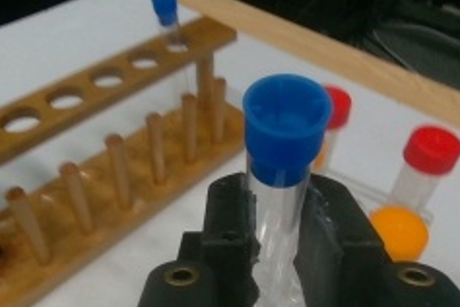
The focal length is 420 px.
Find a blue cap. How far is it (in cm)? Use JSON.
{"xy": [288, 125], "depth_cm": 6.8}
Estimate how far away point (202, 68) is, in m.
0.327
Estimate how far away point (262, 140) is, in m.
0.066
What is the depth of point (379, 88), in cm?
45.5
